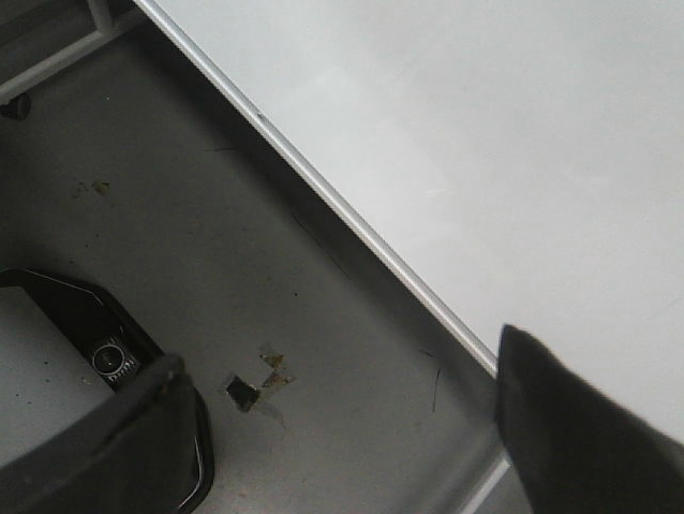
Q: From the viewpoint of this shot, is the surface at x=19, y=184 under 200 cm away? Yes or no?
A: yes
